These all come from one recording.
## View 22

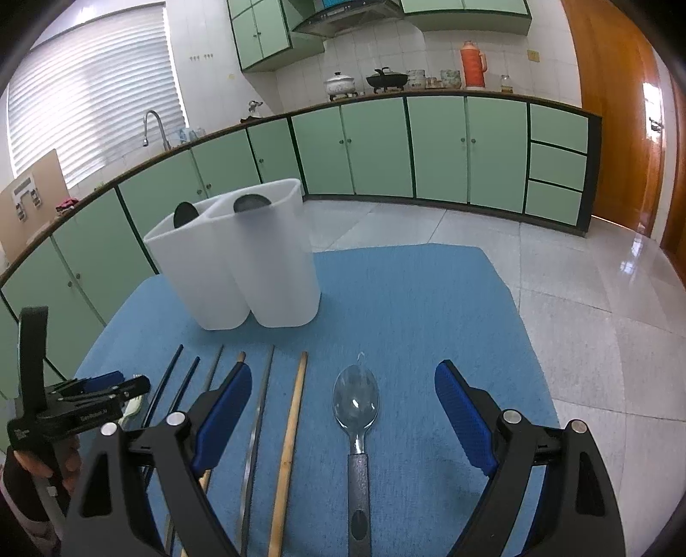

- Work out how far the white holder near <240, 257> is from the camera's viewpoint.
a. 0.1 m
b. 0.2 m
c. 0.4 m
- b
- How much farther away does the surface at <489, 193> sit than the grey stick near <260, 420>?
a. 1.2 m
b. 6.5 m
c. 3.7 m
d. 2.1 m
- a
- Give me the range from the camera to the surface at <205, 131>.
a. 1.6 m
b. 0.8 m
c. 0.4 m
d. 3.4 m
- a
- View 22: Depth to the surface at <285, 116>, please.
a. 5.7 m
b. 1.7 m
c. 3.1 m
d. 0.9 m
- b
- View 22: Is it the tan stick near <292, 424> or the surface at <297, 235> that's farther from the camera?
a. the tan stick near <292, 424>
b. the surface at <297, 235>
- b
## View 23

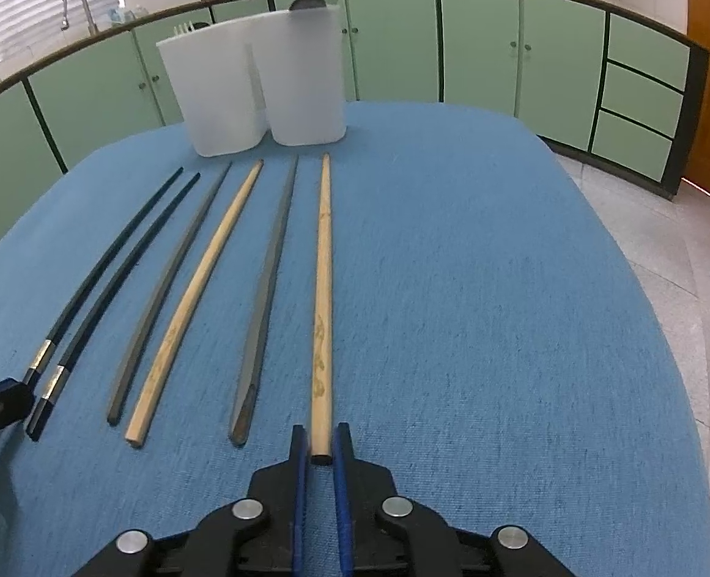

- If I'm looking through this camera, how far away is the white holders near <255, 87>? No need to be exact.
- 0.3 m.
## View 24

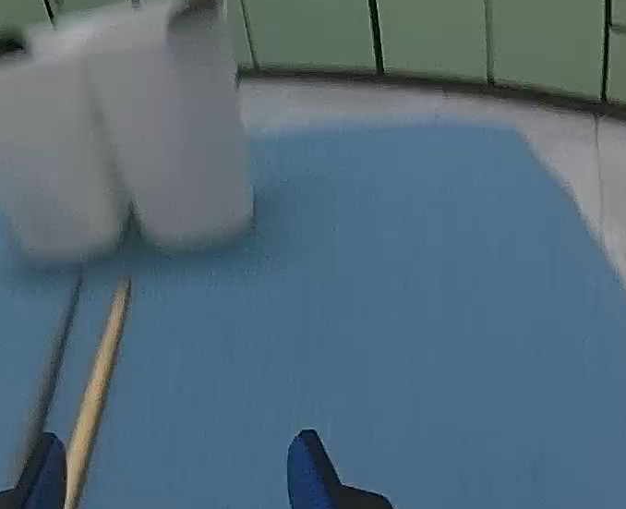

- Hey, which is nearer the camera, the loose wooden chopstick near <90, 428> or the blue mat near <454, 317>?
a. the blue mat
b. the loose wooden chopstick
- b
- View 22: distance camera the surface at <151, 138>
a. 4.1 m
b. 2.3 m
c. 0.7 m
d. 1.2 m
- d
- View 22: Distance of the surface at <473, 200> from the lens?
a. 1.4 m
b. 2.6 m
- a
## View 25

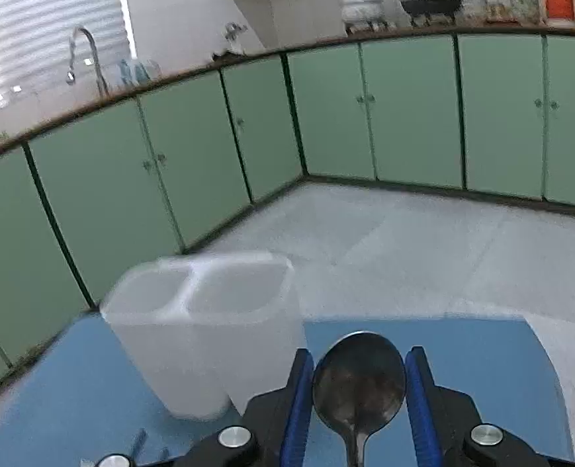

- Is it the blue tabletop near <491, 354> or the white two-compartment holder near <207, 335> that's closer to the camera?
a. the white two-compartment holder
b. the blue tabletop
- a
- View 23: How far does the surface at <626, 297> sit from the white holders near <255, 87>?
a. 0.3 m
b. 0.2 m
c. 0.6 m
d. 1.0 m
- a
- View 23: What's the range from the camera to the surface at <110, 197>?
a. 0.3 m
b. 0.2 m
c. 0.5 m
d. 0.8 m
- a
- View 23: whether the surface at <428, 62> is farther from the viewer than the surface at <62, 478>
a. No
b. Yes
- b
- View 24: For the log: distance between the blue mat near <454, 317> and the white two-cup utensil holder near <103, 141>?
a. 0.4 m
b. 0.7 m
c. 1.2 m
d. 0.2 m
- d
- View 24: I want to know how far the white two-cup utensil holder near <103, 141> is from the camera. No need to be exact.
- 0.3 m.
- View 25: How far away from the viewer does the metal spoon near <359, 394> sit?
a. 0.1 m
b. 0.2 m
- a
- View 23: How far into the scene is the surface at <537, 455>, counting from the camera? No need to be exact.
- 0.1 m.
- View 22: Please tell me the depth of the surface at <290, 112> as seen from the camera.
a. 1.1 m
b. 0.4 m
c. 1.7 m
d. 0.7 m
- c
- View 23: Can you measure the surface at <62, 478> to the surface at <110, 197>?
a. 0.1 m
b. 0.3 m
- b
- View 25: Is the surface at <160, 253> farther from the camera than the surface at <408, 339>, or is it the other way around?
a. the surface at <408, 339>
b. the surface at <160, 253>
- b
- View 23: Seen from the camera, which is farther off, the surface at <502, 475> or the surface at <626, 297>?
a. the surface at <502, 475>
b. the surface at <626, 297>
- b
